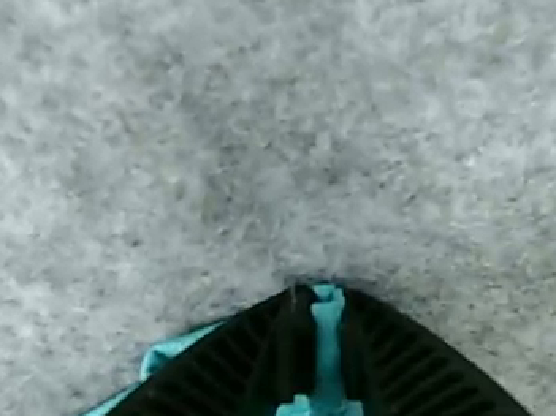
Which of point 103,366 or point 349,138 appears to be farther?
point 103,366

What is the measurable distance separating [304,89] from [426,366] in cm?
4.5

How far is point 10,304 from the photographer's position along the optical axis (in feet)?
0.48

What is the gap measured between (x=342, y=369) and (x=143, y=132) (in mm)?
50

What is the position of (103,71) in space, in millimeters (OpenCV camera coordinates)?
(-27, -21, 114)

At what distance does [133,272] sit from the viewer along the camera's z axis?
5.38 inches

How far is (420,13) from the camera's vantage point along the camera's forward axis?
0.10m

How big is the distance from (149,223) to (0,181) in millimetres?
26

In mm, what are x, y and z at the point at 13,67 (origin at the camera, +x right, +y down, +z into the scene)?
(-41, -22, 116)

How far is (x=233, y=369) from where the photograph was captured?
0.11 metres

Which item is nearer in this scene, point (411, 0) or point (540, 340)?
point (411, 0)

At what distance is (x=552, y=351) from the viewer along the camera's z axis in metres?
0.13

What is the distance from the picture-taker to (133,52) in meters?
0.11

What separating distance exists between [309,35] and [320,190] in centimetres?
2.7

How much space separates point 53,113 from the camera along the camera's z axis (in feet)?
0.39

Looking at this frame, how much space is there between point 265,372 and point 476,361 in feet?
0.16

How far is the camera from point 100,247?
0.13 metres

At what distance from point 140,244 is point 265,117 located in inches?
1.40

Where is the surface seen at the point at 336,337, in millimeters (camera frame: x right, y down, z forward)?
(10, 22, 122)

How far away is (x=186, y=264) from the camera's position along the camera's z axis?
0.13 metres

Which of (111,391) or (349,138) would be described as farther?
(111,391)
